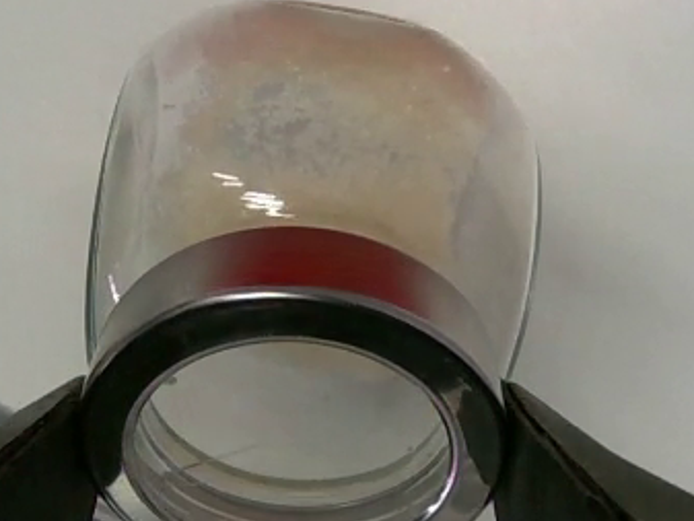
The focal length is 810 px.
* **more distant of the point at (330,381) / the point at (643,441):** the point at (643,441)
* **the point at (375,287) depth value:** 5 in
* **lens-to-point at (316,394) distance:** 5 in
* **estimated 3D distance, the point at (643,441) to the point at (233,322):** 9 in
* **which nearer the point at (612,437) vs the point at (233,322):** the point at (233,322)
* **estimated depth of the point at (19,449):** 4 in
